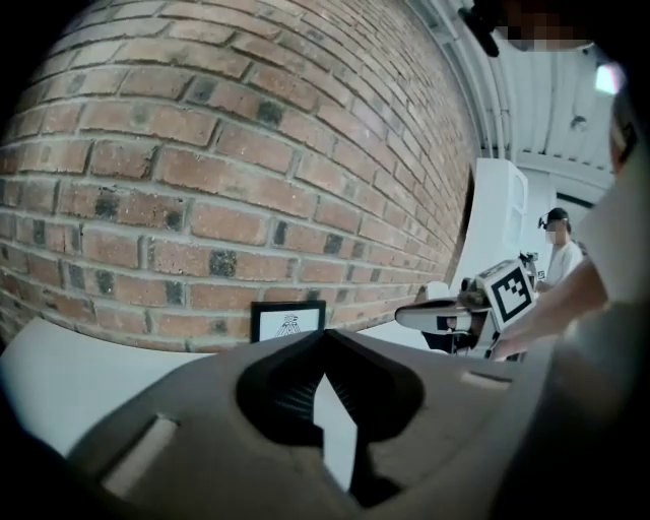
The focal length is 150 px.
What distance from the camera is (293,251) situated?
266 mm

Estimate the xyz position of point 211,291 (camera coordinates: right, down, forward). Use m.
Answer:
(-0.176, 0.054, 0.206)

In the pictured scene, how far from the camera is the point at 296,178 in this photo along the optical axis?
22.9 centimetres

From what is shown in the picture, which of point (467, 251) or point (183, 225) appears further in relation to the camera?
point (467, 251)

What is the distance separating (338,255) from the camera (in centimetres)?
32.7

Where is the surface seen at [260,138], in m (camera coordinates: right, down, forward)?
(-0.093, -0.172, 0.180)

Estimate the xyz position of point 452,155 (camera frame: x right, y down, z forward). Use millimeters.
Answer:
(664, -528, 571)

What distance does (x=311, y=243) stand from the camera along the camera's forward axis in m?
0.281

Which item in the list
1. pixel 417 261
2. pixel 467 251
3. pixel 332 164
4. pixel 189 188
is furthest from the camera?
pixel 467 251

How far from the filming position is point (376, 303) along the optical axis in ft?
1.566

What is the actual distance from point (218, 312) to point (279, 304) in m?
0.107

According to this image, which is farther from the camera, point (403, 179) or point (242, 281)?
point (403, 179)

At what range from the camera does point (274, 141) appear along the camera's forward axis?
0.630 feet

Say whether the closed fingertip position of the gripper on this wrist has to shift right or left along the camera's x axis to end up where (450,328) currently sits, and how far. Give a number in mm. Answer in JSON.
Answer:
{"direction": "right", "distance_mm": 155}

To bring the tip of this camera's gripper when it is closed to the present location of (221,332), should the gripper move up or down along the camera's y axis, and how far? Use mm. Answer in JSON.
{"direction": "down", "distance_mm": 82}

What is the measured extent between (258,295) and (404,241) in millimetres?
450

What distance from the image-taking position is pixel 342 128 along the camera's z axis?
240 millimetres

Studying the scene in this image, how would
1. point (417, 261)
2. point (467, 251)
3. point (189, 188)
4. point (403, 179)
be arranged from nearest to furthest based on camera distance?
point (189, 188), point (403, 179), point (417, 261), point (467, 251)

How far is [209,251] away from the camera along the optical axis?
19.1 centimetres

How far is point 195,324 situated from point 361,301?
1.281ft

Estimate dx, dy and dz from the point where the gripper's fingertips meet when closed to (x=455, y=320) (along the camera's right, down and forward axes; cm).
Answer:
(15.9, 2.8, 4.3)

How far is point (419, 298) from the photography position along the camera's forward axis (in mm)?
689

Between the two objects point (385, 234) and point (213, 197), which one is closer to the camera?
point (213, 197)

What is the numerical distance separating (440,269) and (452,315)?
880 mm

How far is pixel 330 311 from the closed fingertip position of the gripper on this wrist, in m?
0.267

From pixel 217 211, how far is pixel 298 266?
16.0cm

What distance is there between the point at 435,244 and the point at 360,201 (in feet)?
1.884
